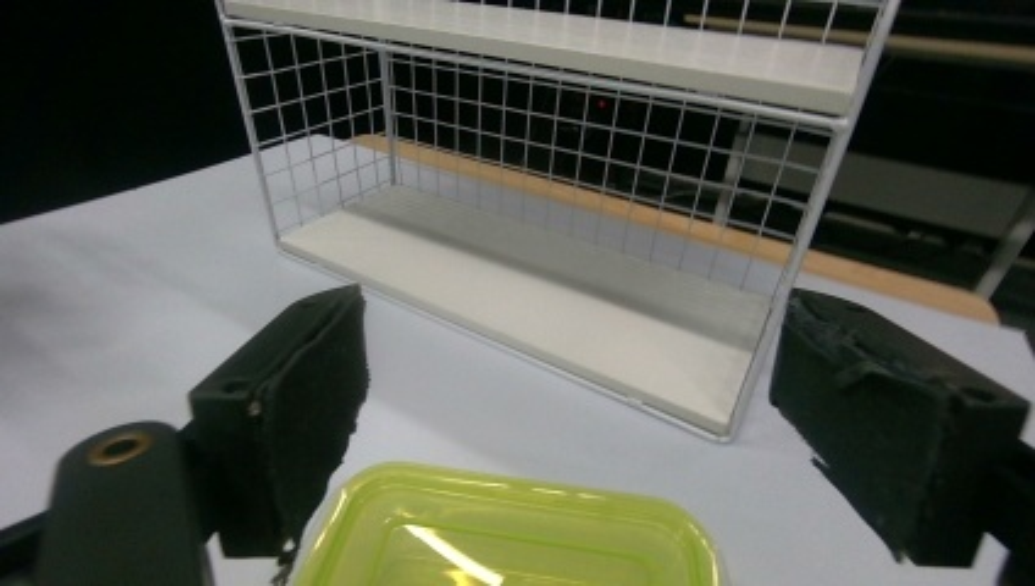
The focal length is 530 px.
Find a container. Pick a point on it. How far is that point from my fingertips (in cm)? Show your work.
Where the fingertips would meet: pixel (558, 323), depth ≈ 11.2 cm
Container: pixel (513, 540), depth ≈ 22.0 cm
Forward = object depth - fingertip depth = 22.0 - 11.2 = 10.8 cm
Right of the fingertips ≈ -1.0 cm
Down from the fingertips ≈ 9.7 cm
Total distance = √(forward² + right² + down²) = √(10.8² + (-1.0)² + 9.7²) = 14.6 cm
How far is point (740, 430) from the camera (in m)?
0.321
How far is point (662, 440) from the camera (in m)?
0.311
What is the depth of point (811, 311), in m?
0.081
